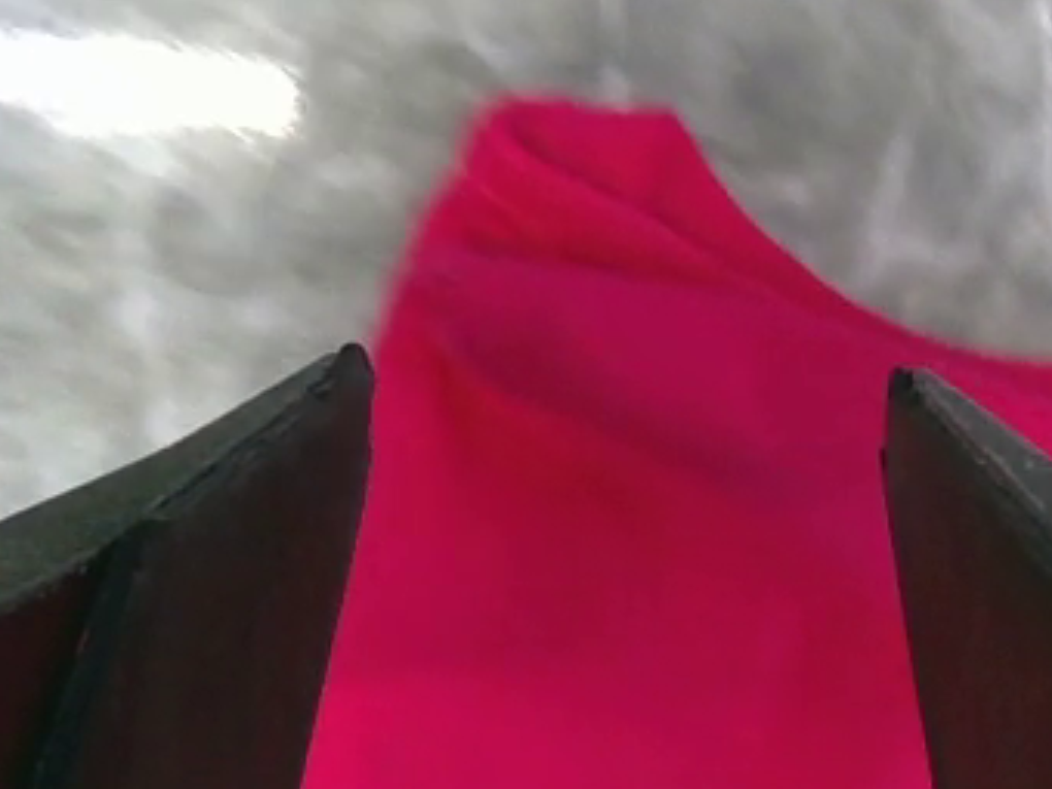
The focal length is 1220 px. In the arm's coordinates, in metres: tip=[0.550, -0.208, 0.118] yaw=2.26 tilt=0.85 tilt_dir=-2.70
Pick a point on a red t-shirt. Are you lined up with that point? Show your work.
Red t-shirt: at (620, 747)
Going straight down, the gripper lands at: (524, 309)
Error right in the picture: about 0.018 m
Error up in the picture: about -0.086 m
Picture right, in the arm's axes = (cos(yaw), sin(yaw)) = (cos(2.26), sin(2.26)) = (-0.636, 0.772)
Picture up, in the arm's axes = (-sin(yaw), cos(yaw)) = (-0.772, -0.636)
Move = error right * picture right + error up * picture up = 0.018 * (-0.636, 0.772) + (-0.086) * (-0.772, -0.636) = (0.055, 0.069) m
New position = tip + move = (0.550, -0.208) + (0.055, 0.069) = (0.605, -0.139) m
Distance to move = sqrt(0.055^2 + 0.069^2) = 0.088 m
Lined up (within 0.02 m)? 0.088 >= 0.02, so no
